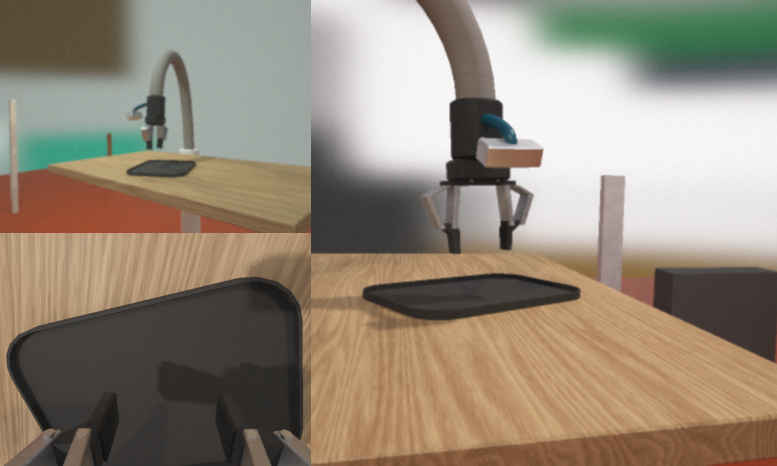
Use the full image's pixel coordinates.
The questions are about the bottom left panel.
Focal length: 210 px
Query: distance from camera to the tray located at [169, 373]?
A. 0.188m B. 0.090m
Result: A.
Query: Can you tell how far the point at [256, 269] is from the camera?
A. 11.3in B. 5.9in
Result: B.
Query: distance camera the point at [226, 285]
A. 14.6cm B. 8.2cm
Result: A.
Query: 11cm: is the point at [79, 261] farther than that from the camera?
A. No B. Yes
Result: B.
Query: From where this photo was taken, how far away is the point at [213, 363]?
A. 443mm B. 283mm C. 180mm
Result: C.
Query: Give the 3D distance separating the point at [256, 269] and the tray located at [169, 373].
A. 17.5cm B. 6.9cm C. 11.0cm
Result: C.
